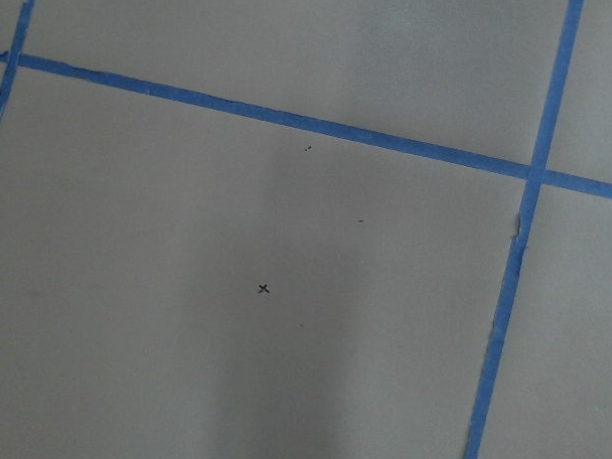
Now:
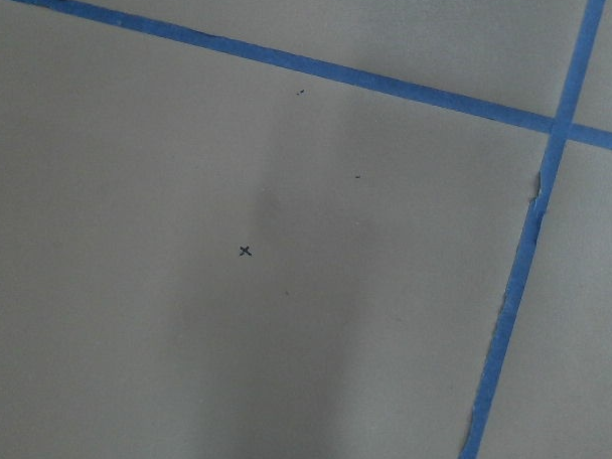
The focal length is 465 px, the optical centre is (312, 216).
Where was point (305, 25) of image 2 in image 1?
[310, 90]
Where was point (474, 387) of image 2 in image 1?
[470, 404]
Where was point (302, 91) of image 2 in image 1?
[309, 147]
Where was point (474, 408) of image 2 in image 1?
[470, 423]
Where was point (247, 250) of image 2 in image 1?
[265, 287]
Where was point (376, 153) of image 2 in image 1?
[376, 200]
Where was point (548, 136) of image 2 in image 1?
[525, 181]
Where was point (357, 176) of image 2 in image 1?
[360, 220]
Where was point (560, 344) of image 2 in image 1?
[543, 364]
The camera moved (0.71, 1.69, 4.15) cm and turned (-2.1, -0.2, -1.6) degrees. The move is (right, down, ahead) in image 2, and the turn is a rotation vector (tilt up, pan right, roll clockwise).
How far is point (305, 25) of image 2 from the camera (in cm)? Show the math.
Match in image 1: (310, 90)
Lens distortion: small
Corrected for the turn = (310, 90) rotated by (2.1, 0.2, 1.6) degrees = (315, 72)
Disparity in y = 72 - 25 = 47 px
Pixels from centre = 72 - 216 = -144 px
Depth = (focal length * move down - pixels from centre * move ahead) / disparity = (465 * 1.69 - (-144) * 4.15) / 47 = (785.85 - (-597.6)) / 47 = 1383.45 / 47 = 29.4 cm
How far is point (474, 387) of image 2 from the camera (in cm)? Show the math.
Match in image 1: (470, 404)
Lens distortion: small
Corrected for the turn = (470, 404) rotated by (2.1, 0.2, 1.6) degrees = (465, 389)
Disparity in x = 465 - 474 = -9 px, too small to triangulate
Depth ~ 29.0 cm
